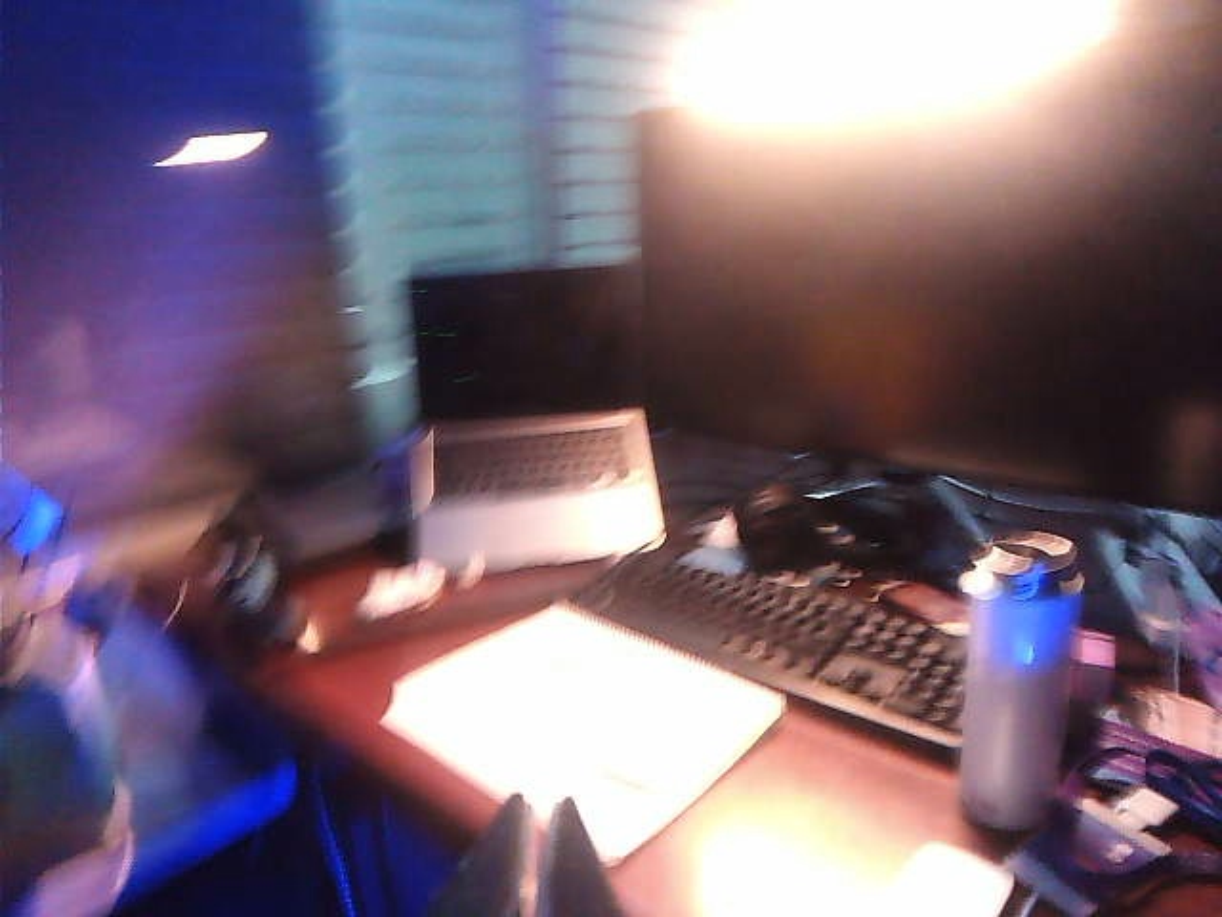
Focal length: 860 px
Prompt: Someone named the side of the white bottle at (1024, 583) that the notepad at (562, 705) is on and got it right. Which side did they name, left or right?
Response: left

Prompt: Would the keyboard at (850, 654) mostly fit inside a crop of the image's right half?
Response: yes

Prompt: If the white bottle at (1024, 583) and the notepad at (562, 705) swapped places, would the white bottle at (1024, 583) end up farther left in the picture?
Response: yes

